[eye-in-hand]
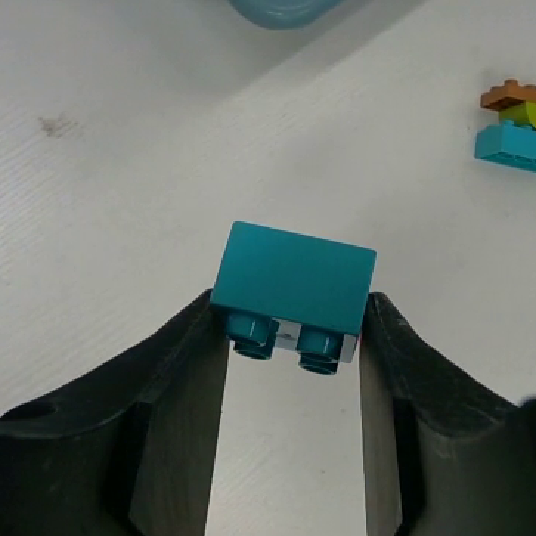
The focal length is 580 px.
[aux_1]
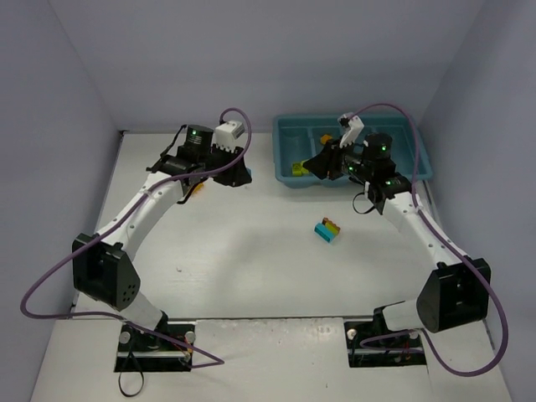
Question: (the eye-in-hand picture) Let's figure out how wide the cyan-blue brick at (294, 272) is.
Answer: I'd say 3.1 centimetres.

